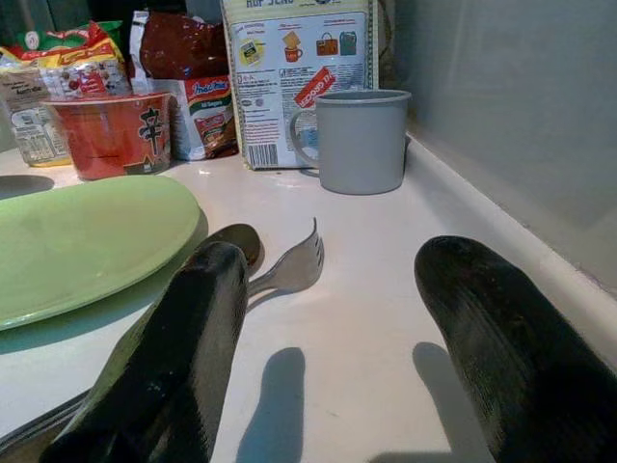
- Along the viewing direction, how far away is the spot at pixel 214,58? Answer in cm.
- 45.0 centimetres, roughly.
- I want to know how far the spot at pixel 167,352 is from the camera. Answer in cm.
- It's about 6.1 centimetres away.
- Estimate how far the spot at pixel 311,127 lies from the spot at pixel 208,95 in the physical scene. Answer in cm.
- They're about 14.6 centimetres apart.
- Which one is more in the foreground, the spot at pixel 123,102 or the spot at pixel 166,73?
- The spot at pixel 123,102.
